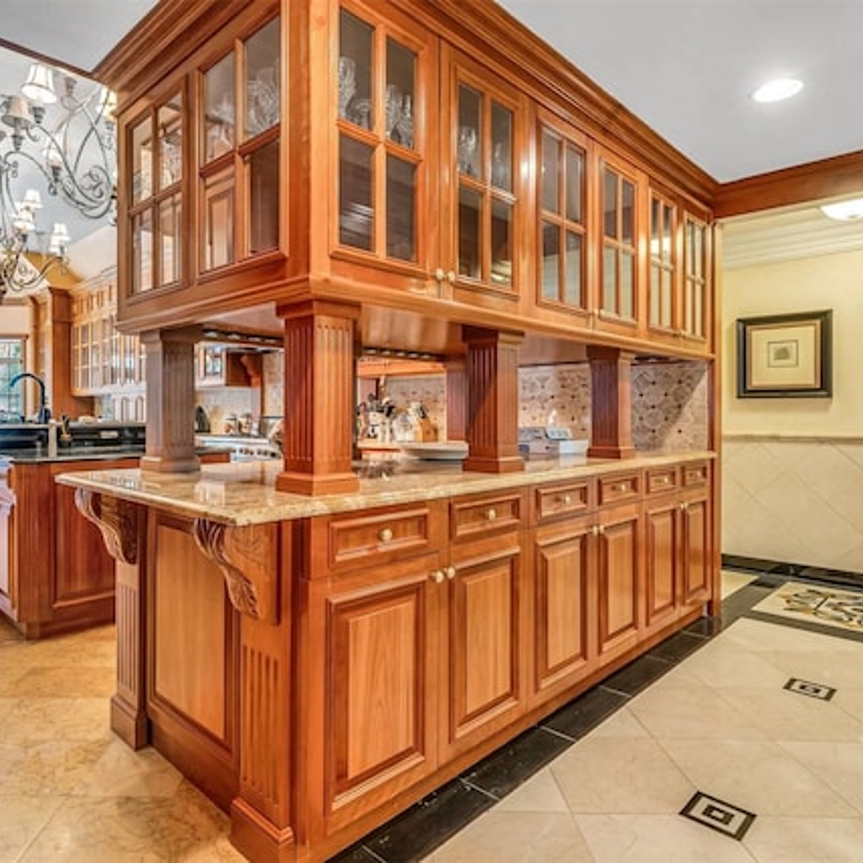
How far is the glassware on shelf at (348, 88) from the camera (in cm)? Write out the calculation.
Edge pixels: (347, 56), (347, 120)
Actual size ≈ 16.3 cm
Size in the image = 120 - 56 = 64 px
Focal length ≈ 610 px
Distance from the camera = focal length × actual size / size in the image = 610 × 16.3 / 64 = 155.4 cm
